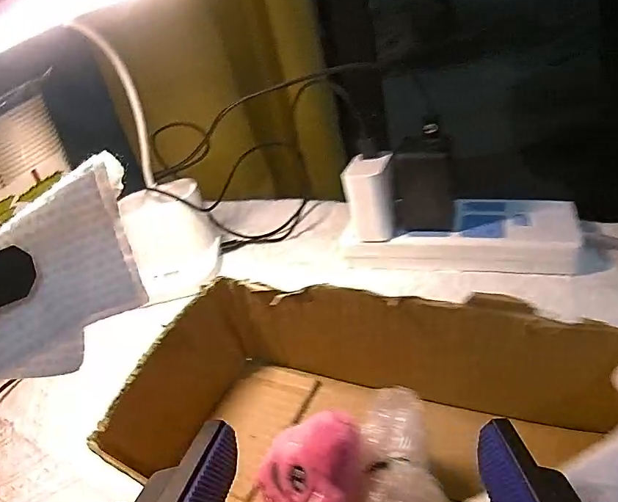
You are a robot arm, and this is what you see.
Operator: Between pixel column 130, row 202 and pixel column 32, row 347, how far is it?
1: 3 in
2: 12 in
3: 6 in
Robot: 2
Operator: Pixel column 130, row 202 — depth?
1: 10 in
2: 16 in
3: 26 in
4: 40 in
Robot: 2
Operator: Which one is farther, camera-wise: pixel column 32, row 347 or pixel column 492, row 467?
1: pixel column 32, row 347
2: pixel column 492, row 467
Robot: 1
